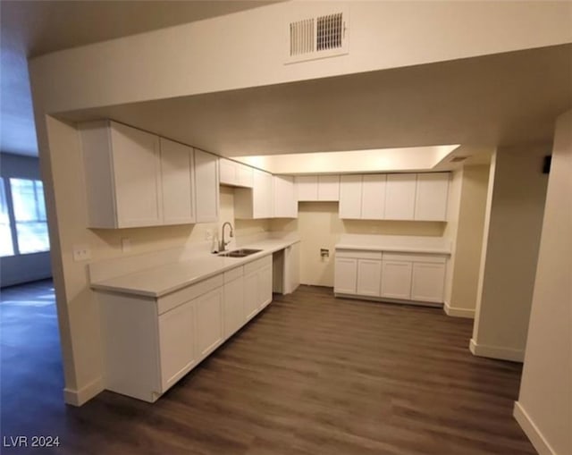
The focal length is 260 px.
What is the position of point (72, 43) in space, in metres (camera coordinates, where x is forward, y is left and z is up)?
(1.57, 1.28, 1.11)

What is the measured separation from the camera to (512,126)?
1969mm

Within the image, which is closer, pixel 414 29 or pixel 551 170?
pixel 414 29

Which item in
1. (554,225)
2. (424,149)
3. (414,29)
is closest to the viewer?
(414,29)

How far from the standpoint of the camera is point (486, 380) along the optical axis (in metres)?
2.38

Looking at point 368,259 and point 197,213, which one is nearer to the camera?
point 197,213

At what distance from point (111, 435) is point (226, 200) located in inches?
115

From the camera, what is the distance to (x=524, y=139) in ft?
7.54

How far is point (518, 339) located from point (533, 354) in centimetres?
111

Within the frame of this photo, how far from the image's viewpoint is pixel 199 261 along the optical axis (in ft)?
10.0

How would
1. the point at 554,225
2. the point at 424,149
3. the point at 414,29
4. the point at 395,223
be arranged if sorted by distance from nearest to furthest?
the point at 414,29 < the point at 554,225 < the point at 424,149 < the point at 395,223

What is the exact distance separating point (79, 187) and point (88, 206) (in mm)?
157

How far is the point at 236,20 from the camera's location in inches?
51.9

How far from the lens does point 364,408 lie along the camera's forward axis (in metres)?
2.03

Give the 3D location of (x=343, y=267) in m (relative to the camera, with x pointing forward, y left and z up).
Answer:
(4.43, -0.98, -0.68)

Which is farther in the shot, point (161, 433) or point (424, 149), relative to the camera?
point (424, 149)

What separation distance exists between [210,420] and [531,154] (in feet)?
11.8

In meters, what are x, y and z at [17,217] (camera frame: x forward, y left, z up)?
(5.01, 5.14, 0.19)

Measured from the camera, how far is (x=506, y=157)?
8.34 feet

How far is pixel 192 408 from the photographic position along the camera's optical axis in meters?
2.00

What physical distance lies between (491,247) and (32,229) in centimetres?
760

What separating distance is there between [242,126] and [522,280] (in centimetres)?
301

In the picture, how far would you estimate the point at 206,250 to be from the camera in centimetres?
352
